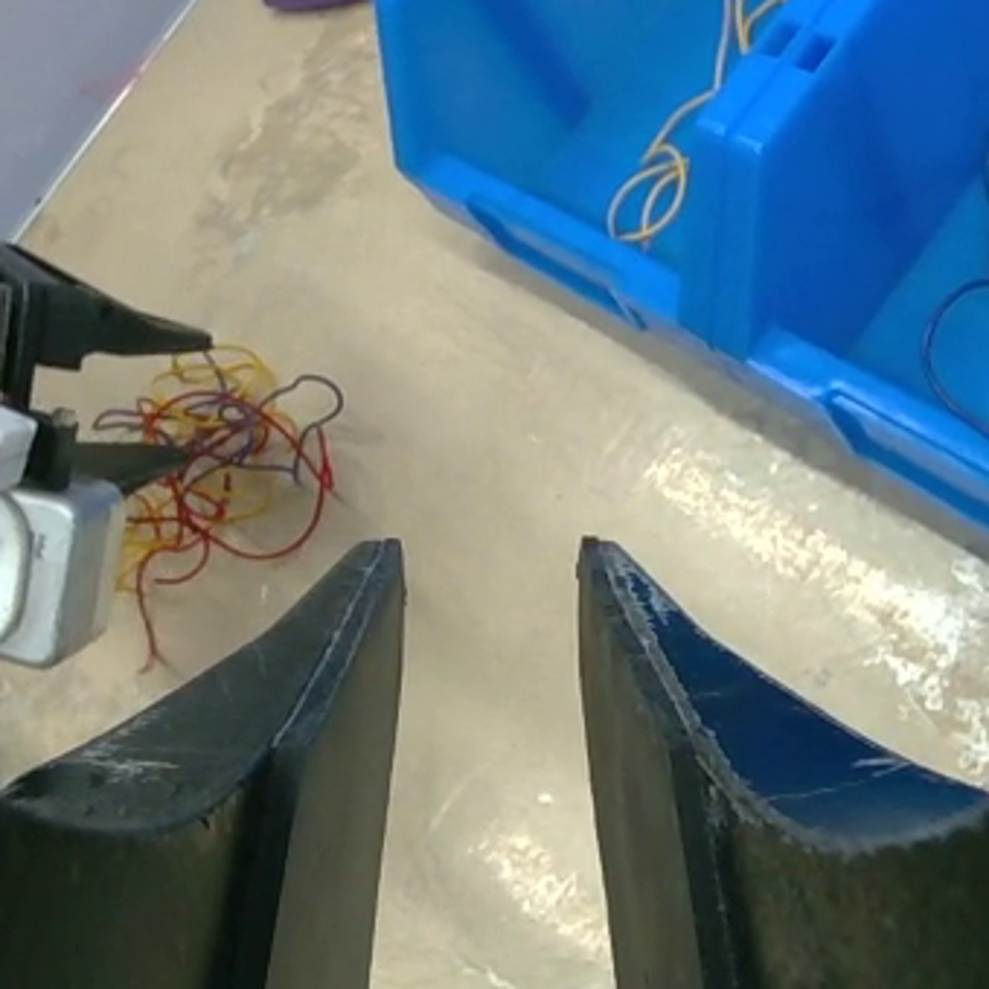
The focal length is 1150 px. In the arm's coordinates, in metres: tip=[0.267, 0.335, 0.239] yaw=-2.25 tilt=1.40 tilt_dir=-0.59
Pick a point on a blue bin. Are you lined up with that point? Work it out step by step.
Blue bin: pixel (551, 10)
Spot straight below the gripper: (852, 825)
Gap right in the image ≈ -0.052 m
Gap up in the image ≈ 0.282 m
Image right, in the arm's axes = (cos(yaw), sin(yaw)) = (cos(-2.25), sin(-2.25)) = (-0.628, -0.778)
Image up, in the arm's axes = (-sin(yaw), cos(yaw)) = (0.778, -0.628)
Move = gap right × image right + gap up × image up = -0.052 × (-0.628, -0.778) + 0.282 × (0.778, -0.628) = (0.252, -0.137) m
New position = tip + move = (0.267, 0.335) + (0.252, -0.137) = (0.519, 0.198) m
Distance to move = √(0.252² + (-0.137)²) = 0.287 m
Lined up (within 0.02 m)? 0.287 ≥ 0.02, so no
